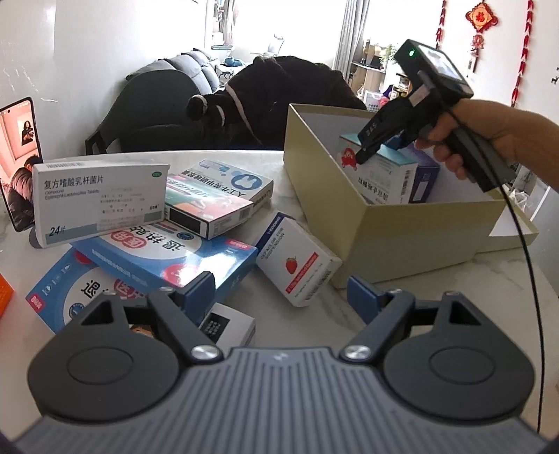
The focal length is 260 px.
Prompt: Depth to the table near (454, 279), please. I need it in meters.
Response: 0.288 meters

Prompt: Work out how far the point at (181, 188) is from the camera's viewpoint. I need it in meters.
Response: 0.304 meters

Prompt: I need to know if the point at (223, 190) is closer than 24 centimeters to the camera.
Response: no

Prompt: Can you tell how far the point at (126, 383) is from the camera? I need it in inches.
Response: 1.7 inches

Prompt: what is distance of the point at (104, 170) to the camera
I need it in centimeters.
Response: 17.6 centimeters

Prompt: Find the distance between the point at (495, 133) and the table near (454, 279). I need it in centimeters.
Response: 20.0 centimeters

